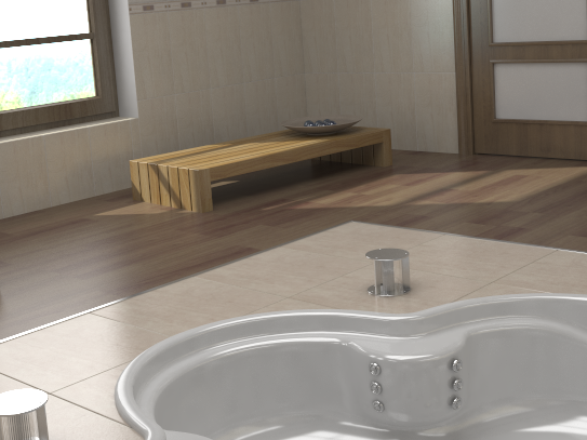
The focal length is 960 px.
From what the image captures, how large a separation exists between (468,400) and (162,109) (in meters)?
3.15

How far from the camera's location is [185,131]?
588cm

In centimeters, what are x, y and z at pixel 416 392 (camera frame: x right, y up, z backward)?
(36, -51, -295)

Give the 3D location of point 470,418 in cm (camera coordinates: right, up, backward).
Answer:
(56, -63, -315)

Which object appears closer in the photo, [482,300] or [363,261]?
[482,300]

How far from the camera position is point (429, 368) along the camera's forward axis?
9.63 ft

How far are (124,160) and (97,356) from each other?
9.03 ft

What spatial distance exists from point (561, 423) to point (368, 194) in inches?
80.4

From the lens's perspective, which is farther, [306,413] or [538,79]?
[538,79]

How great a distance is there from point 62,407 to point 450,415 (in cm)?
119

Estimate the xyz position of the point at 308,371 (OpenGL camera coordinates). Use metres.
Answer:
(0.05, -0.49, -3.14)

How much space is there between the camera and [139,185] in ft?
17.0

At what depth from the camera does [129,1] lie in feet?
17.8

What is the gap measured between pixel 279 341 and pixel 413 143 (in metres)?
3.29

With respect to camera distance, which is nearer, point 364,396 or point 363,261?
point 364,396

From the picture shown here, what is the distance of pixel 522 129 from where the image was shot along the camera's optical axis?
5677 mm

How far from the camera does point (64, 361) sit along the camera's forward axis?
2901mm

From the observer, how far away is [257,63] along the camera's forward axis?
6.30m

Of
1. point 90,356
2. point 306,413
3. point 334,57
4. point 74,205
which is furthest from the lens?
point 334,57

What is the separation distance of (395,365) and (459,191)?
2.12m

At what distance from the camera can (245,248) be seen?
4.08 metres

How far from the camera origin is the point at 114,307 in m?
3.39

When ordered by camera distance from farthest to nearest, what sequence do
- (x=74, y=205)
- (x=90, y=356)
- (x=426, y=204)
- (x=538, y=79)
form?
(x=538, y=79) > (x=74, y=205) > (x=426, y=204) > (x=90, y=356)
